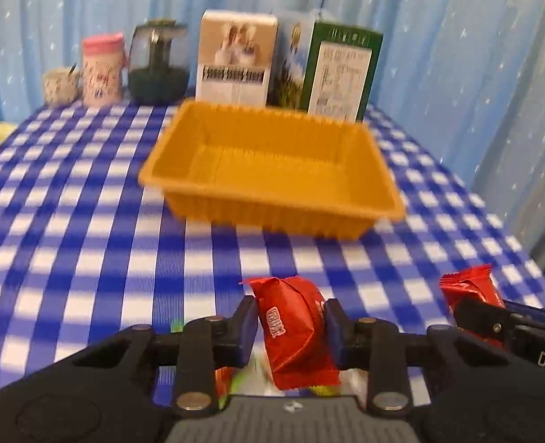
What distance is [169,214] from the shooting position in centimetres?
36.8

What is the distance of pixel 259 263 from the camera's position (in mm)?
334

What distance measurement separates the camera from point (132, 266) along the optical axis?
30.6cm

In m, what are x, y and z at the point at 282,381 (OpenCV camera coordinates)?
(0.003, 0.066, 0.129)

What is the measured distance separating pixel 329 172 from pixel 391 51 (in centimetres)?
53.6

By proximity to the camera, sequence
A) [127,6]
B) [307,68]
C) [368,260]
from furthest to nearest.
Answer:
[127,6] > [307,68] > [368,260]

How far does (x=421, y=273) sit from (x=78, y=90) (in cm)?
71.8

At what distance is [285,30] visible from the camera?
1.857ft

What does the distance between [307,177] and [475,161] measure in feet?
2.715

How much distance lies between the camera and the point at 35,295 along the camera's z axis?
25.4 cm

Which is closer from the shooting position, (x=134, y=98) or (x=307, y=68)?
(x=307, y=68)

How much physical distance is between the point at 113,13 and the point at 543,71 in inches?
49.54

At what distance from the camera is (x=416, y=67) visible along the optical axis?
2.585 ft

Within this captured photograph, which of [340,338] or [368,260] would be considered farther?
[368,260]

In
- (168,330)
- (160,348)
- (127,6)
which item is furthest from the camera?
(127,6)

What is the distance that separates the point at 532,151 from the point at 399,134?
602 mm

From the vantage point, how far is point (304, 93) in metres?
0.523

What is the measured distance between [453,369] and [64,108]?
735mm

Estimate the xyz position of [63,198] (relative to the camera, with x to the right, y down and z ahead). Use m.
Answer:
(-0.262, -0.029, 0.361)

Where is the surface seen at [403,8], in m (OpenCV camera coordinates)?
(0.329, -0.554, 0.692)

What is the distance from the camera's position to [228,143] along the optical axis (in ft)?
1.570

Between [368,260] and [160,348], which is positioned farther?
[368,260]

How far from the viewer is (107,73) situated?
555 millimetres
